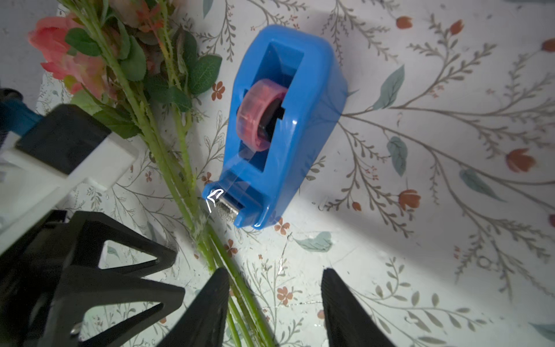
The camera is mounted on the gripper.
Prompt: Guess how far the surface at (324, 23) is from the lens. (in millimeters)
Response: 144

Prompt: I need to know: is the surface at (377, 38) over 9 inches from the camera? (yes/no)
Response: no

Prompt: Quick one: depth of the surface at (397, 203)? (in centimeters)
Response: 12.3

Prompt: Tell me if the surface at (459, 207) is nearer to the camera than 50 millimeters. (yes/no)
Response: no

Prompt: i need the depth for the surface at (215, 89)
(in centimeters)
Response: 18.6

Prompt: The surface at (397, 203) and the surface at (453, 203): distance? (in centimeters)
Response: 2.8

